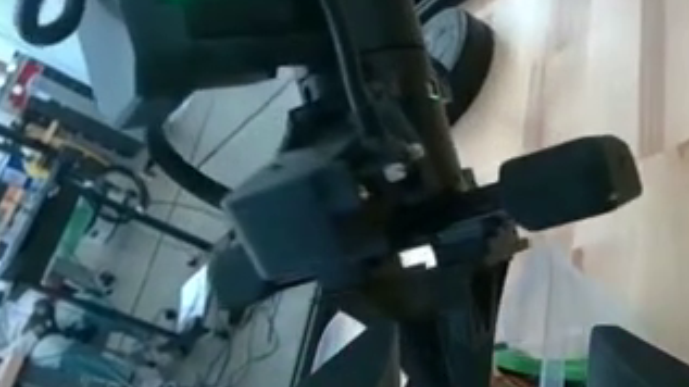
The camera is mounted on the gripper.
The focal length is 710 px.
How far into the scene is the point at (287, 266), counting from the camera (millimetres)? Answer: It's roughly 247 millimetres from the lens.
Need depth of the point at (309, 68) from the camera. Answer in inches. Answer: Roughly 11.1 inches.
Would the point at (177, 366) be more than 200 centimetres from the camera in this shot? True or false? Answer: true
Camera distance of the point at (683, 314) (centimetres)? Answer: Maybe 31.3 centimetres.
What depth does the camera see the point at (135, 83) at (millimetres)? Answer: The camera is 239 millimetres from the point at (135, 83).
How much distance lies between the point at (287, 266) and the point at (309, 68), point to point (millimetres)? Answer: They're about 83 millimetres apart.
